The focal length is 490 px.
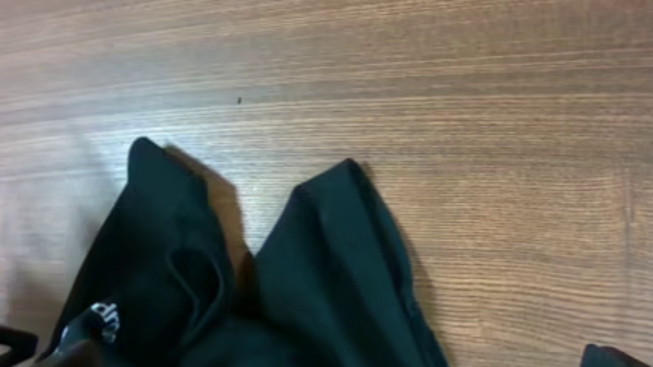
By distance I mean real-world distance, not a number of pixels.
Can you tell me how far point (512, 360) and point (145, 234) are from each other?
25.3 centimetres

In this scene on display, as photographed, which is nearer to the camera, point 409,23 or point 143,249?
point 409,23

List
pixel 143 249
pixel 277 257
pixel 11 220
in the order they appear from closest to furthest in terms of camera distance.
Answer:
pixel 277 257
pixel 143 249
pixel 11 220

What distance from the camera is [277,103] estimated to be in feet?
1.120

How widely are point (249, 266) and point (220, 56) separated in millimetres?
153

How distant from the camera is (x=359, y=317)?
296 mm

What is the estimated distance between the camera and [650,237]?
0.837 ft

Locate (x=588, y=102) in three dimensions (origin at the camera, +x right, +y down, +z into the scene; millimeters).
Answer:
(152, -47, 277)

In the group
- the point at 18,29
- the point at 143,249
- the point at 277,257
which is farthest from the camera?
the point at 18,29

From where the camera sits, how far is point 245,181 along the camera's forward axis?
338 millimetres

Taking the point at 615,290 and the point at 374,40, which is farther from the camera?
the point at 374,40

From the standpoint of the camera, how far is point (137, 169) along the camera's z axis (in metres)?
0.357

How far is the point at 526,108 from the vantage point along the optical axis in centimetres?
28.8

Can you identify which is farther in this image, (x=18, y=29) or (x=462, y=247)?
(x=18, y=29)

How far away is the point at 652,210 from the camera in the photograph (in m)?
0.257

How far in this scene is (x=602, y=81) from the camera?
277mm

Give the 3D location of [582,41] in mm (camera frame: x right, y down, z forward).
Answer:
(152, -85, 284)

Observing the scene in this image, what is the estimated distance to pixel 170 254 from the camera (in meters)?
0.339

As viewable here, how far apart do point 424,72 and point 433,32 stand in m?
0.027

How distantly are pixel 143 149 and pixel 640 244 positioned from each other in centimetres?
32.3

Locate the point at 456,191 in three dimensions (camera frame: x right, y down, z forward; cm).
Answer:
(7.8, 0.5, 29.2)

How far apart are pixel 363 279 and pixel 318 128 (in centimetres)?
10.4

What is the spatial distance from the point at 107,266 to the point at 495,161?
27.6 centimetres
